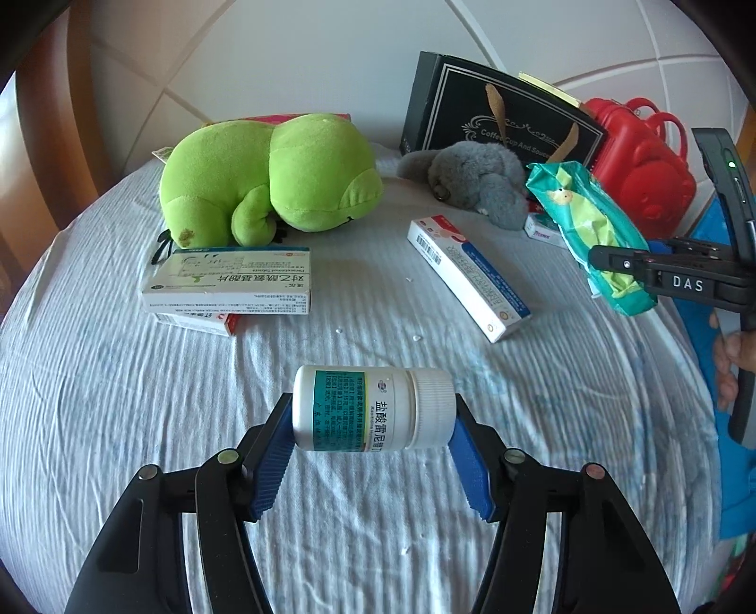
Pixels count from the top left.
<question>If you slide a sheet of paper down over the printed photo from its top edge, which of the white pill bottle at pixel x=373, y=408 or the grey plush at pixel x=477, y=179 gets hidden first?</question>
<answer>the grey plush</answer>
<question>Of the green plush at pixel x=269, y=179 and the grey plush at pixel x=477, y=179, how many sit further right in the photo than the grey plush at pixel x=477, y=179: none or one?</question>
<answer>none</answer>
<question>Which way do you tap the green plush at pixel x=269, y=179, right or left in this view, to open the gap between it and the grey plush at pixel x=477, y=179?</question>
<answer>left</answer>
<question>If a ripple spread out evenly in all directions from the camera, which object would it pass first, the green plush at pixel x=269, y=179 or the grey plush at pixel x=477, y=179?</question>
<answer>the green plush</answer>
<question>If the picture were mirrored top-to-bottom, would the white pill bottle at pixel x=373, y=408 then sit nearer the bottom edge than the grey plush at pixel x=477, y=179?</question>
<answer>no</answer>
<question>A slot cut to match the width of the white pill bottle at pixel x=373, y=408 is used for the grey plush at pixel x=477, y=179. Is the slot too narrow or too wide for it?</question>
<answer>too narrow</answer>
